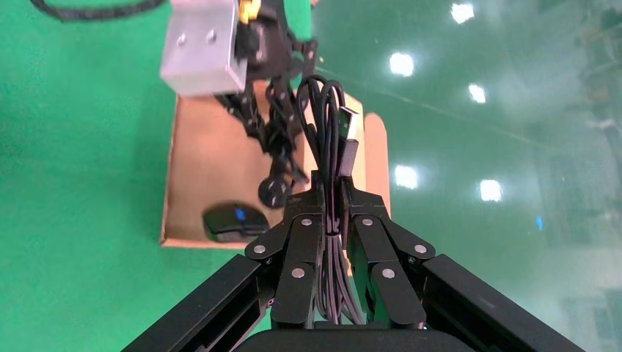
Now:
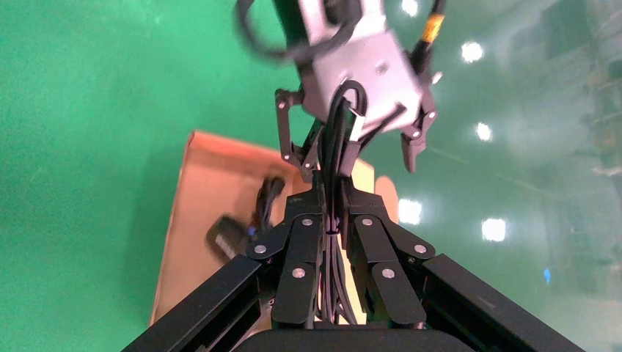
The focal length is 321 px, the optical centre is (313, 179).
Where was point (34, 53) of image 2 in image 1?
out of view
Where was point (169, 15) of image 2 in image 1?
out of view
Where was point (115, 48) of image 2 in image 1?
out of view
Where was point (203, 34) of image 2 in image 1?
out of view
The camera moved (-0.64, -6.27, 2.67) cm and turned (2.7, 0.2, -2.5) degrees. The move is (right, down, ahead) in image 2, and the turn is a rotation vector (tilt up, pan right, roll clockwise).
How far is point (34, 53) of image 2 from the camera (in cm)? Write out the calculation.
Match in image 1: out of view, so can't triangulate
Estimated depth ≈ 37.5 cm
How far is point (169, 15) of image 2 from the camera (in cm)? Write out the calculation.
Match in image 1: out of view, so can't triangulate
Estimated depth ≈ 47.2 cm
